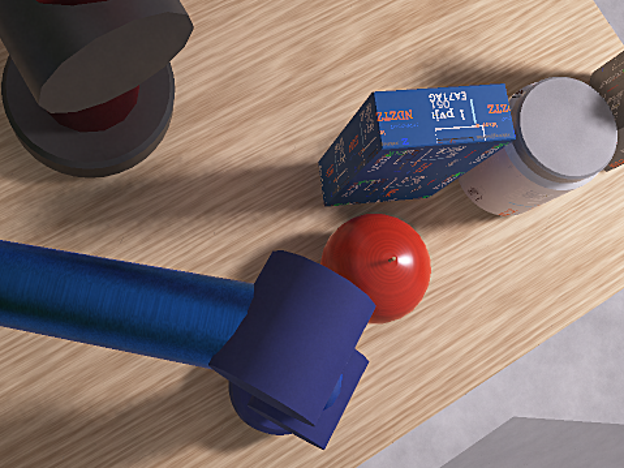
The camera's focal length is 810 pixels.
Looking at this photo, what's the depth of the spot at pixel (34, 115)?
Roughly 59.0 centimeters.
which of the spot at pixel (345, 104) and the box @ (414, 142) does the camera see from farther away
It would be the spot at pixel (345, 104).
ok so the jar @ (545, 147) and the spot at pixel (261, 368), which one is further away from the camera in this shot
The jar @ (545, 147) is further away.
Say how much deeper the spot at pixel (597, 71) sits than the spot at pixel (602, 110).
Roughly 12.9 centimeters.
how far apart the box @ (414, 142) and the spot at pixel (345, 104)
My estimate is 18.5 centimeters.
Is the gap between the camera and the spot at pixel (235, 179) smaller than 30 centimeters?
No
